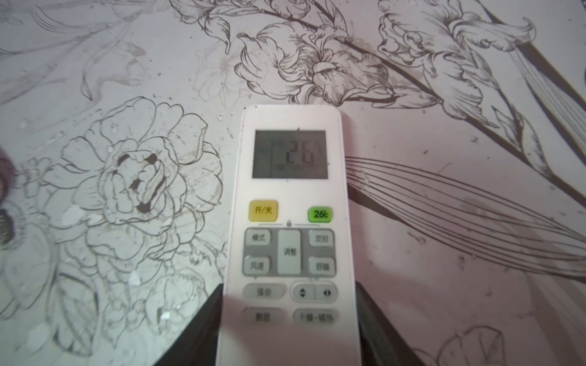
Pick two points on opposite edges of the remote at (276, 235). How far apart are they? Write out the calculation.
True size ~ 5.4 cm
Edge pixels: (229, 235), (350, 235)
Size in pixels = 350 - 229 = 121 px
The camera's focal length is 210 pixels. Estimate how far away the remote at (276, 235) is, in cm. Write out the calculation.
Depth = focal length * true size / size in pixels = 210 * 5.4 / 121 = 9.4 cm
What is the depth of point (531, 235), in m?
0.11
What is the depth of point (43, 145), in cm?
13.7
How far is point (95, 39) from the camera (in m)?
0.16
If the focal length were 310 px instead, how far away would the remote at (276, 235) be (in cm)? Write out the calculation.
Depth = focal length * true size / size in pixels = 310 * 5.4 / 121 = 13.8 cm
